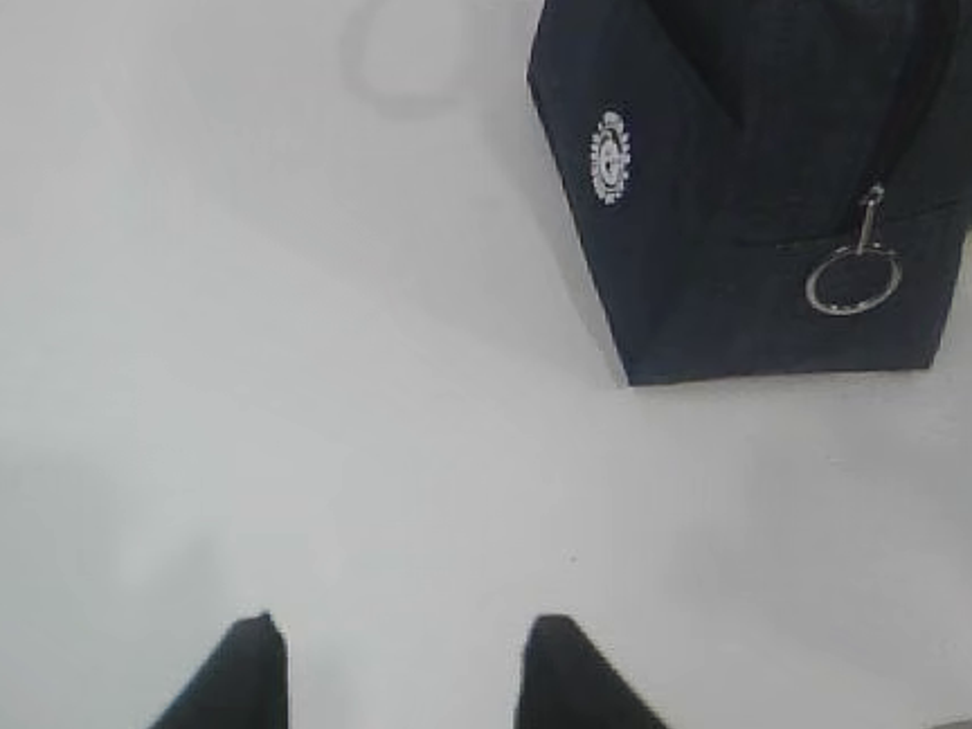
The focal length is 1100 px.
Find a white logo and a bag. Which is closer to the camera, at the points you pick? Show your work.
White logo: pixel (613, 138), depth ≈ 44.1 cm
Bag: pixel (781, 86), depth ≈ 34.2 cm
Compare the depths: 34.2 < 44.1
Answer: bag
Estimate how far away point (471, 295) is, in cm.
48.5
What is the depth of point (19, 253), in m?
0.52
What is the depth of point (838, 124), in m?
0.35
